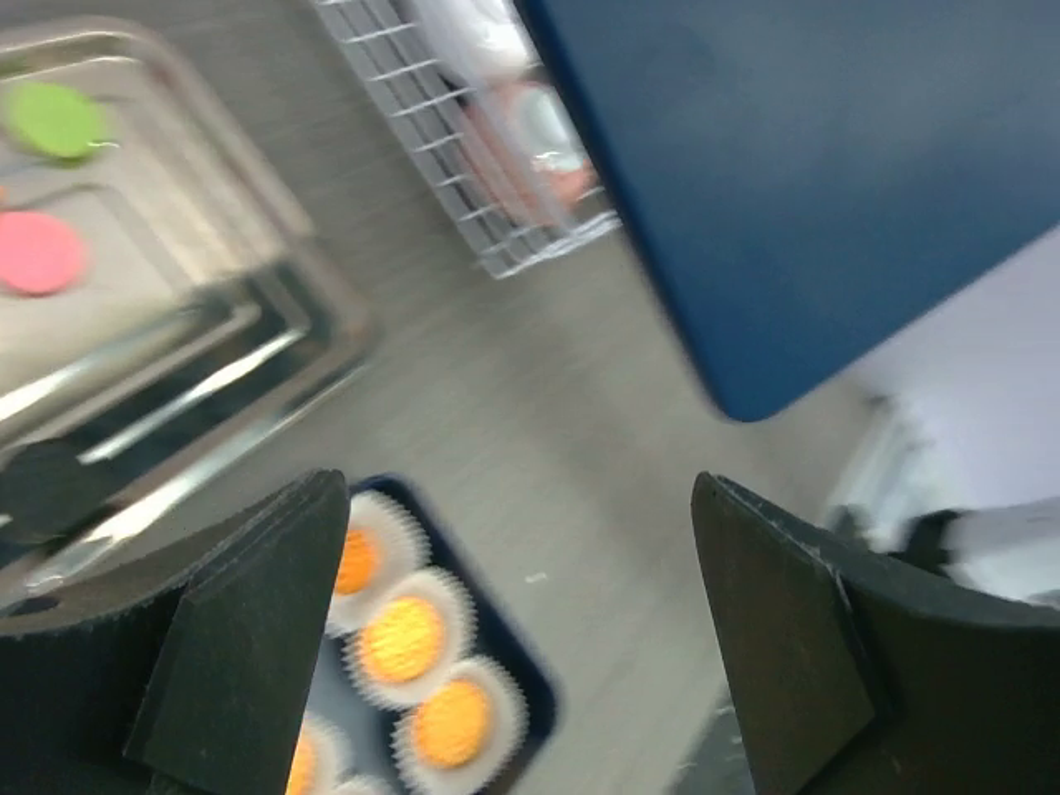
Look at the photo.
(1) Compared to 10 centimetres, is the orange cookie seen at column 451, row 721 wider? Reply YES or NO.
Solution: NO.
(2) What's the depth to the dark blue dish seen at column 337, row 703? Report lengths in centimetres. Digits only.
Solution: 35.7
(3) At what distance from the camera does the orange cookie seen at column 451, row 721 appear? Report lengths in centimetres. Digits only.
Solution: 38.5
